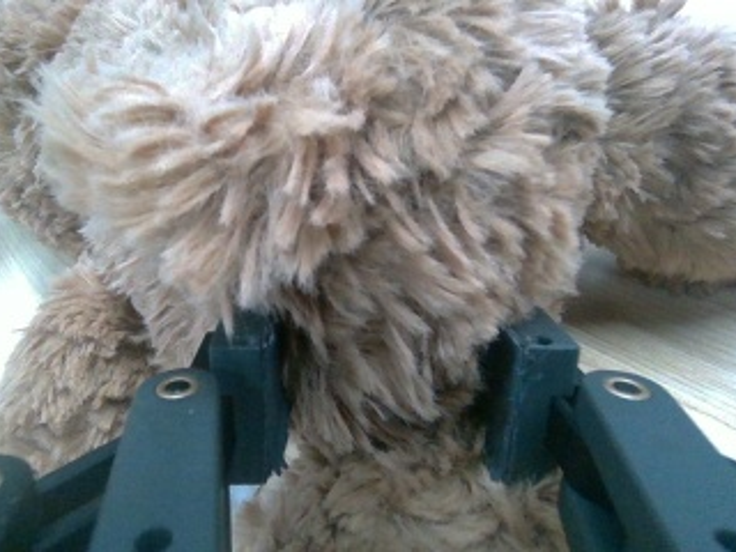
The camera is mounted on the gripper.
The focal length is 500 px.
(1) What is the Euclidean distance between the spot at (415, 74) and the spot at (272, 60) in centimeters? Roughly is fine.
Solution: roughly 2 cm
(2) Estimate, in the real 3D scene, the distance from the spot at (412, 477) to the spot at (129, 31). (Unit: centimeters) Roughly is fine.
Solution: roughly 9 cm
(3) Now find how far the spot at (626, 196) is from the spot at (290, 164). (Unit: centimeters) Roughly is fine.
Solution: roughly 8 cm
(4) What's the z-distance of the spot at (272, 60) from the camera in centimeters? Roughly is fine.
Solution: roughly 7 cm
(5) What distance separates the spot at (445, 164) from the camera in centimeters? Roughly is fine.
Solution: roughly 7 cm
